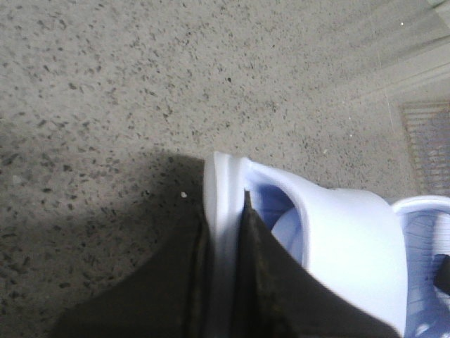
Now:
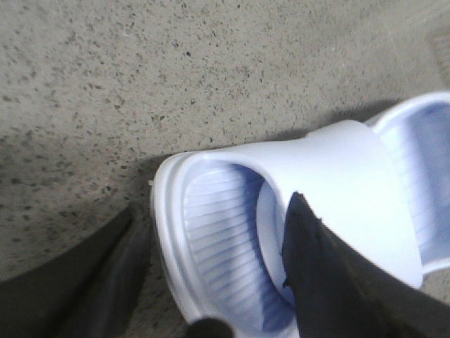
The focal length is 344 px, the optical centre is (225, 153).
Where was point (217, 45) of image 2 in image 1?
[253, 77]
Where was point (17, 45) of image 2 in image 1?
[88, 38]
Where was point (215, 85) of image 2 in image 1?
[247, 113]
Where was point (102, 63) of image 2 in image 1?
[158, 71]
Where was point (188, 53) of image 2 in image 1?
[229, 79]
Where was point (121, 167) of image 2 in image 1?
[161, 173]
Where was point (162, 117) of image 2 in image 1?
[201, 133]
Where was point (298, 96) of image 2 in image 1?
[312, 139]
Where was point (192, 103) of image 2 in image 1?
[227, 125]
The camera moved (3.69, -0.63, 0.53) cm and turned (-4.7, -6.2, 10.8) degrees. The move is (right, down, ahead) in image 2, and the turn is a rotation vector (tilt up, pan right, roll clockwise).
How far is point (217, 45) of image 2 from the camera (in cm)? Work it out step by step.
Same point in image 1: (253, 77)
Lens distortion: small
Without the rotation = (253, 77) rotated by (4.7, 6.2, -10.8) degrees = (274, 38)
Parallax in x = 274 - 217 = 57 px
Pixels from centre = 274 - 225 = 49 px
Depth = (focal length * move right - pixels from centre * move ahead) / parallax = (344 * 3.69 - 49 * 0.53) / 57 = (1269.36 - 25.97) / 57 = 1243.39 / 57 = 21.8 cm
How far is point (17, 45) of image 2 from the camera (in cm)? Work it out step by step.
Same point in image 1: (88, 38)
Lens distortion: small
Without the rotation = (88, 38) rotated by (4.7, 6.2, -10.8) degrees = (105, 35)
Parallax in x = 105 - 17 = 88 px
Pixels from centre = 105 - 225 = -120 px
Depth = (focal length * move right - pixels from centre * move ahead) / parallax = (344 * 3.69 - (-120) * 0.53) / 88 = (1269.36 - (-63.6)) / 88 = 1332.96 / 88 = 15.1 cm
